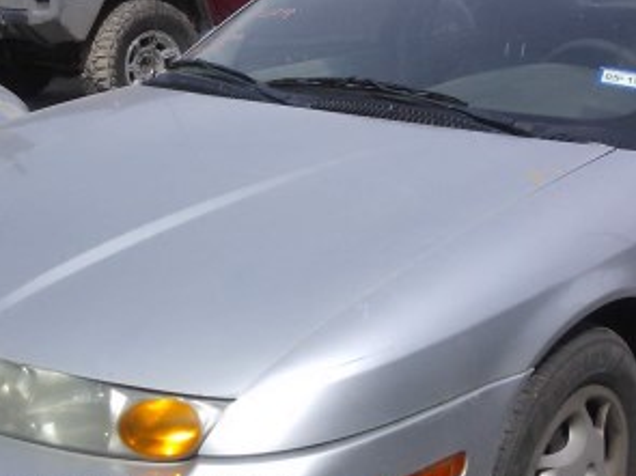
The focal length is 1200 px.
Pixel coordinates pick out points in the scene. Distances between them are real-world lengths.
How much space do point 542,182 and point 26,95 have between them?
283 inches

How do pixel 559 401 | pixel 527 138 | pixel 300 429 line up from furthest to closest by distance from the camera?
pixel 527 138 → pixel 559 401 → pixel 300 429

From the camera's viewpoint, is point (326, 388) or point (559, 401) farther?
point (559, 401)

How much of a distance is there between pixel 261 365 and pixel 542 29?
62.5 inches

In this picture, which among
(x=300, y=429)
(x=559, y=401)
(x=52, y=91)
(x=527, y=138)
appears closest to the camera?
(x=300, y=429)

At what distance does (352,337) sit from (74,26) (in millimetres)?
6228

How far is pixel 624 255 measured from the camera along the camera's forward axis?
256 centimetres

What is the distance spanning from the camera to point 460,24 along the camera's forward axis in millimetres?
3338

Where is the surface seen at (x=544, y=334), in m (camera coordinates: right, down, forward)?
(0.44, 0.19, 2.34)

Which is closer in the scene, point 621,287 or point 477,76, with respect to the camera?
point 621,287

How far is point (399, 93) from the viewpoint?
3.14m

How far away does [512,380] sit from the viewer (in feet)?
7.45

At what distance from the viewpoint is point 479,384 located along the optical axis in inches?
86.8

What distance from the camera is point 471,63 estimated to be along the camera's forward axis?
3.22 m

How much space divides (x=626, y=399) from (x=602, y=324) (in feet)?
0.63

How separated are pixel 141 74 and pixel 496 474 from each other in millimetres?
6396

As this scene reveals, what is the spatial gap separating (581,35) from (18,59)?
6151 mm

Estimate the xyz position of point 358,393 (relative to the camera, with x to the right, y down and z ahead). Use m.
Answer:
(0.07, 0.26, 2.02)

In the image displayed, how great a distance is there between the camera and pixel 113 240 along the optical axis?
7.94 ft

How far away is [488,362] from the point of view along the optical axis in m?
2.22

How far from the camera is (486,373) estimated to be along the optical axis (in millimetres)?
2217

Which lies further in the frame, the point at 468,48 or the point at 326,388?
the point at 468,48

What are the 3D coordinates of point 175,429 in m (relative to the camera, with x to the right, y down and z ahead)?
(-0.24, 0.32, 2.01)
